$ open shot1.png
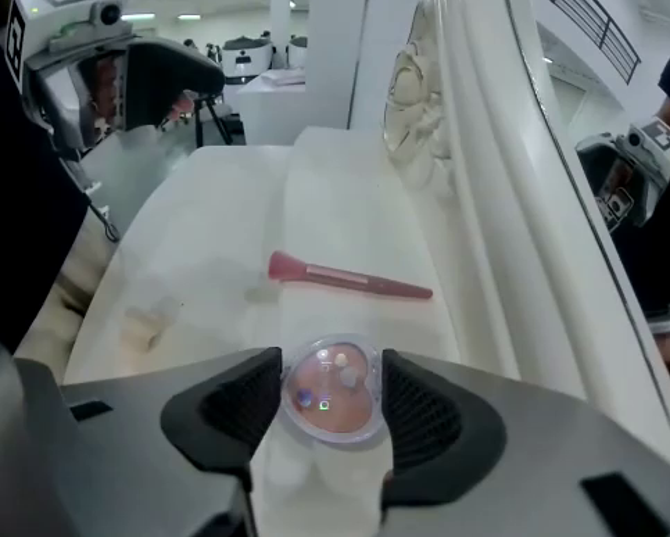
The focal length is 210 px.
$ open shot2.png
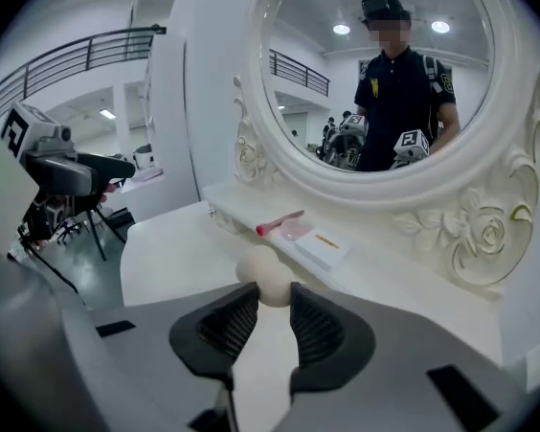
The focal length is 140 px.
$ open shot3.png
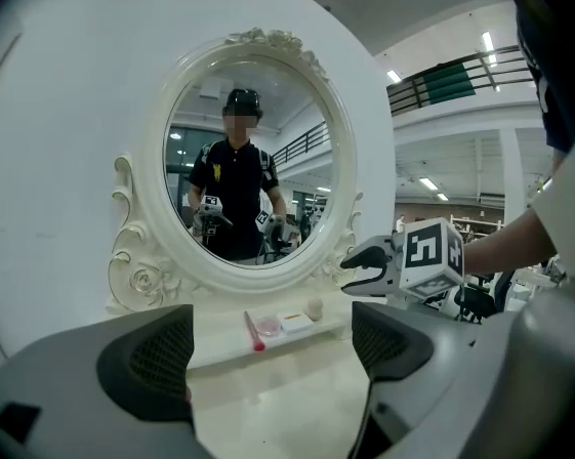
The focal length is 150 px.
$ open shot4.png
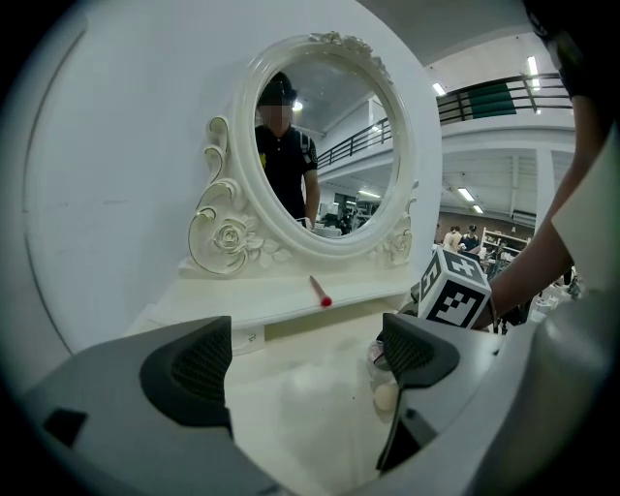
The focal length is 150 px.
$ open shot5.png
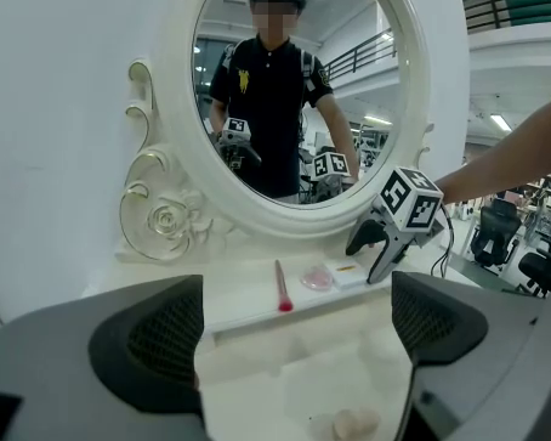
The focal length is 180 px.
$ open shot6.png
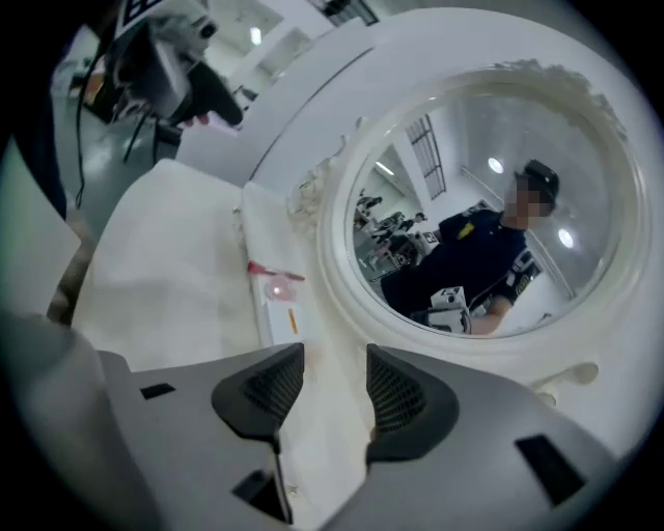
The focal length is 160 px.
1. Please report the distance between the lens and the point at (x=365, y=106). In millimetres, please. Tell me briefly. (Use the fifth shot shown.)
Around 3617 millimetres.
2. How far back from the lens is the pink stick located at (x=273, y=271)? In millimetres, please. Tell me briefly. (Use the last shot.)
It's about 274 millimetres away.
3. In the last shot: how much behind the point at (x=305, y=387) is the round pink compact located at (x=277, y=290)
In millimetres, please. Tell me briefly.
65 millimetres behind.
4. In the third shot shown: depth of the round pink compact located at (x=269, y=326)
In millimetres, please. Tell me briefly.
Close to 289 millimetres.
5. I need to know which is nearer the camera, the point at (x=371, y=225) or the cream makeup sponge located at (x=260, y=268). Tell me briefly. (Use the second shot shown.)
Should be the cream makeup sponge located at (x=260, y=268).
